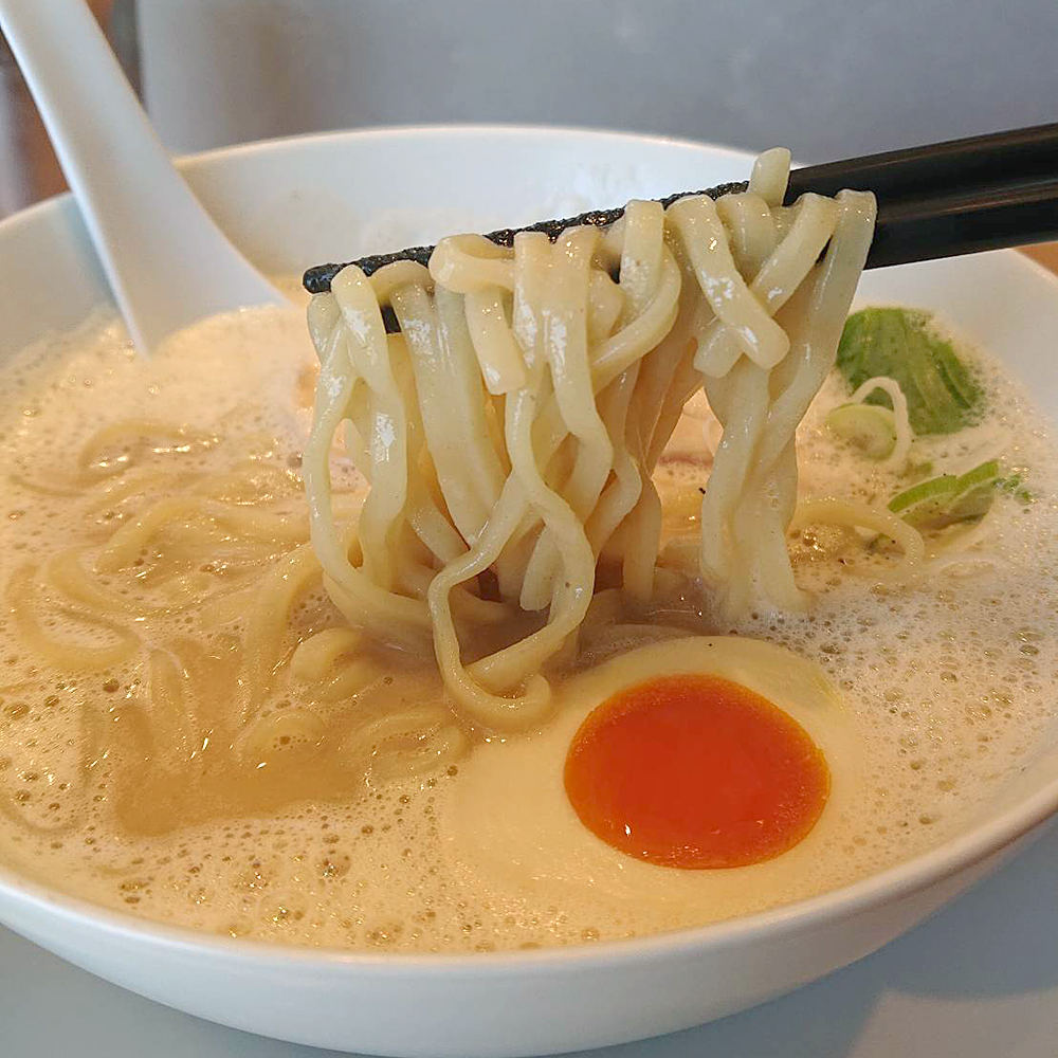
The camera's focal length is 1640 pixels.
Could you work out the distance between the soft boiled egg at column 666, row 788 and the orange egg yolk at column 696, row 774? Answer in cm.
0.4 cm
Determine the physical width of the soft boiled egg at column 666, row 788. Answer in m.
0.035 m
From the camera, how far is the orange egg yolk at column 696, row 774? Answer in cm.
20.4 cm
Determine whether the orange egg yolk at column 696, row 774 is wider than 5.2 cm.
No
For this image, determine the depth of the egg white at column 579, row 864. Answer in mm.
196 mm
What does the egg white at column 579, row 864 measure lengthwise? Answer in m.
0.053 m
